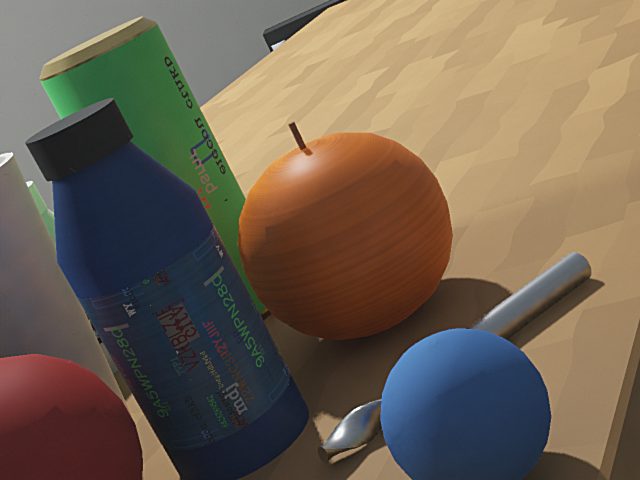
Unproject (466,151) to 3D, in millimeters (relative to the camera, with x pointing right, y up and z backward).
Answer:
(75, 45, -558)

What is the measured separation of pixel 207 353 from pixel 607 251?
14.4 cm

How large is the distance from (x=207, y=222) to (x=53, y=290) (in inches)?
3.52

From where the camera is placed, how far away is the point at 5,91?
3584mm

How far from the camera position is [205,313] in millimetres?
333

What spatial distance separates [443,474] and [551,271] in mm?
117

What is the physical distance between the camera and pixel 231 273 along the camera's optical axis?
0.345 metres

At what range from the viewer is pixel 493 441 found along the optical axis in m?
0.256

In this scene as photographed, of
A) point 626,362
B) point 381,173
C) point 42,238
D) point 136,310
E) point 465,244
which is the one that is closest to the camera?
point 626,362

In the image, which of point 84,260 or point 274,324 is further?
point 274,324

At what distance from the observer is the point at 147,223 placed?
32.4 centimetres

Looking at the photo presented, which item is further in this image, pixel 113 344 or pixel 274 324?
pixel 274 324

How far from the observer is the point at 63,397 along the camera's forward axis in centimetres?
31.6

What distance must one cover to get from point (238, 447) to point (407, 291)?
7.9 cm

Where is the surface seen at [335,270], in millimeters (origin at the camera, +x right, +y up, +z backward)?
(5, -10, -364)

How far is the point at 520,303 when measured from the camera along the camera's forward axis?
1.148ft

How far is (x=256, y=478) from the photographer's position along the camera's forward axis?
0.342 meters
